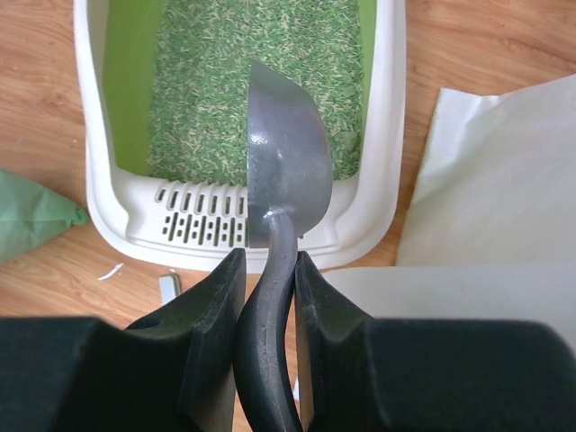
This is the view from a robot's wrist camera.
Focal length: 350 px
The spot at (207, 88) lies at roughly 0.39 m from the camera.
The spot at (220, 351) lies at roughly 0.09 m from the camera.
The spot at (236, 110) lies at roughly 0.39 m from the camera.
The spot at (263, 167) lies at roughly 0.15 m from the camera.
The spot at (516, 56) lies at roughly 0.38 m from the camera.
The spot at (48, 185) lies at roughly 0.41 m from the camera.
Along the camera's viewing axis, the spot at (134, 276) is 0.39 m out.
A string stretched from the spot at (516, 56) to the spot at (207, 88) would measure 0.35 m.
